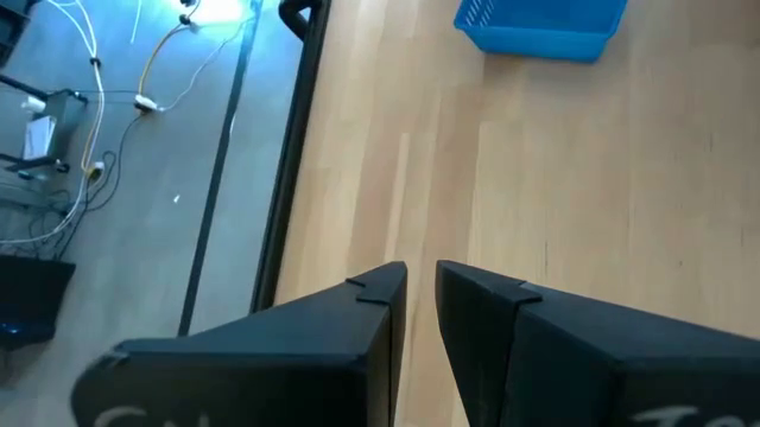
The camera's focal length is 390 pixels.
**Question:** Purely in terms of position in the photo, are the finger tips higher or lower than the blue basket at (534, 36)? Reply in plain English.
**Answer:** The finger tips are lower in the photo.

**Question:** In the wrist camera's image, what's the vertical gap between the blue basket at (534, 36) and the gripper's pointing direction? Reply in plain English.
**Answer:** Should be 3.8 in up.

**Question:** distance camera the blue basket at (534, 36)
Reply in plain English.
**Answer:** Approximately 14.7 in.

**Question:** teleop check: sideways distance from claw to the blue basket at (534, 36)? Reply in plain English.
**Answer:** It's 5.4 in to the right.

